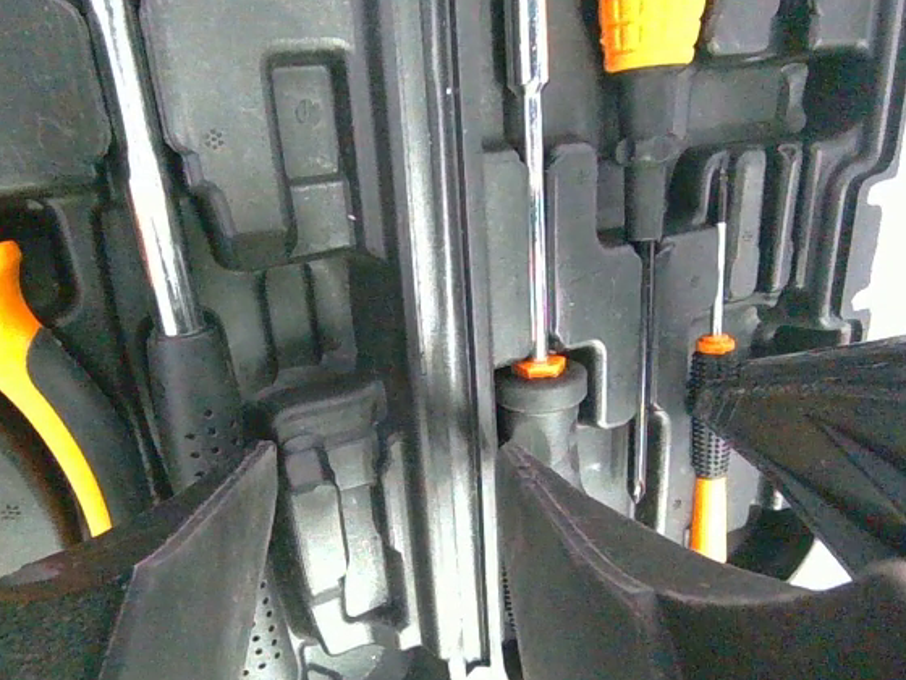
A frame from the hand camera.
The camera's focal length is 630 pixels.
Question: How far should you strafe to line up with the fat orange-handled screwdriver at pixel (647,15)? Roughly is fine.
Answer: That's 6 cm to the right.

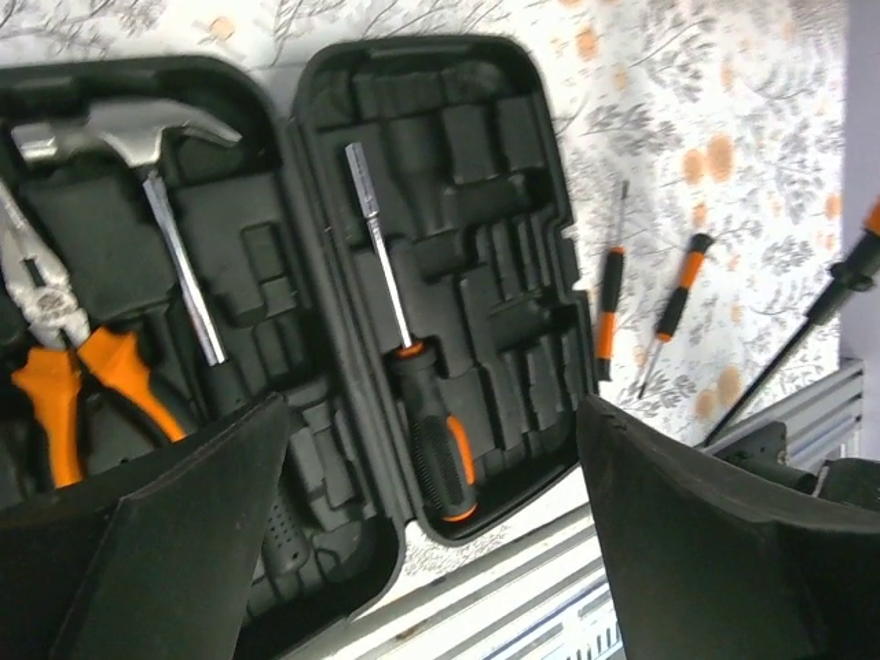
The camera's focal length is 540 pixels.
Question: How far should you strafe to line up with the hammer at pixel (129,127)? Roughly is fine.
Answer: That's 11 cm to the left.

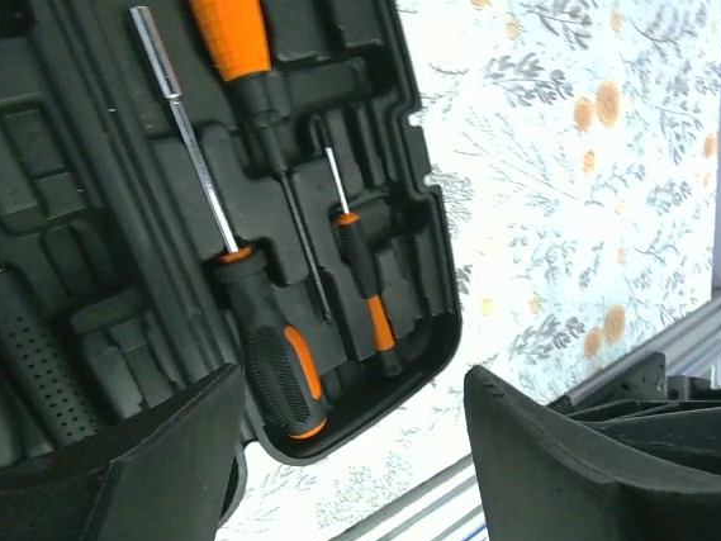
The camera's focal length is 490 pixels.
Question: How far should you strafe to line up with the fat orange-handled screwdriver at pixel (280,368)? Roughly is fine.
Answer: That's 3 cm to the left.

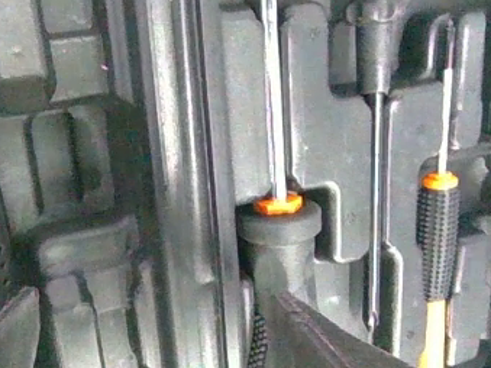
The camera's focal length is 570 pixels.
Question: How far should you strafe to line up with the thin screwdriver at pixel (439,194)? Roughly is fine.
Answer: That's 10 cm to the right.

